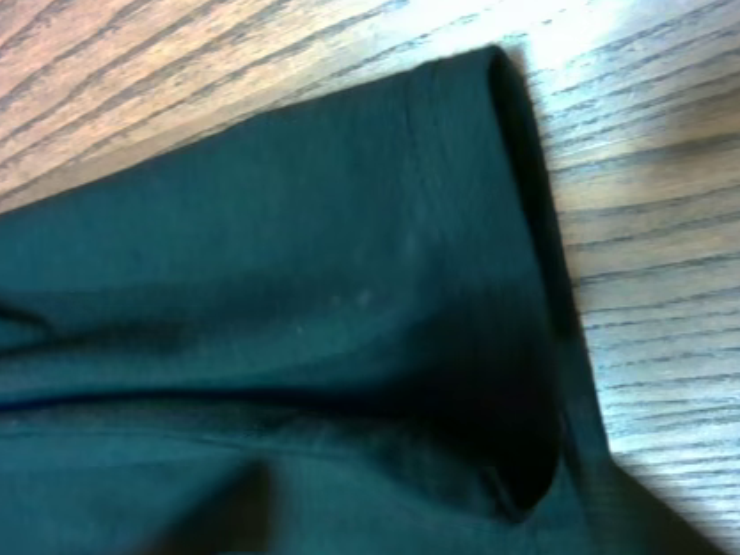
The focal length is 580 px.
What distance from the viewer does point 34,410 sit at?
22.6 cm

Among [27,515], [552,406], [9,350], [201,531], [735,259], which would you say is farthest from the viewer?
[27,515]

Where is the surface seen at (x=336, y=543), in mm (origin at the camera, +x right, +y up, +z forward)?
(-11, -95, 207)

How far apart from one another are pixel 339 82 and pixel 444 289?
5.9cm

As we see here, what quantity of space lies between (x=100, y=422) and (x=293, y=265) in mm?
100

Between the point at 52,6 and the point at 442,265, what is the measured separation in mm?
136

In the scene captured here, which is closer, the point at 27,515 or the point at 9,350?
the point at 9,350

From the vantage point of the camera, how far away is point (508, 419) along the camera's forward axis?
15.5 centimetres

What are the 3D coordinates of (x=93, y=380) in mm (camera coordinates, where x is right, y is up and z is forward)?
(-93, -35, 205)

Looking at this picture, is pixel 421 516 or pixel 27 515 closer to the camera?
pixel 421 516

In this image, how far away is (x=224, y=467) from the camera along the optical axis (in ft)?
0.694

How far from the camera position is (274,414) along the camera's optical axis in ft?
0.602

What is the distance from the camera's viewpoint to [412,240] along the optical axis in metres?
0.143

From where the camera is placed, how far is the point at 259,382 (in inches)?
7.13

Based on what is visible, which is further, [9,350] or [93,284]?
[9,350]

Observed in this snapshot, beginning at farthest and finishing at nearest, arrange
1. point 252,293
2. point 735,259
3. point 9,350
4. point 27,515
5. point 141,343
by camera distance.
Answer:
point 27,515, point 9,350, point 141,343, point 252,293, point 735,259

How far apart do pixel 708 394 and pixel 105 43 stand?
192 millimetres

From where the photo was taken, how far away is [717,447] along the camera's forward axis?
14.4 centimetres

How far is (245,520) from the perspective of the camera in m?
0.086

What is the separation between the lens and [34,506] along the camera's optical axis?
262 mm

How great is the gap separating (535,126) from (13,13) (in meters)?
0.157

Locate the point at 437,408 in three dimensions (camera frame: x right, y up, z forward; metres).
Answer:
(0.020, -0.037, 0.163)

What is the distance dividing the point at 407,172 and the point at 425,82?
2.1 centimetres
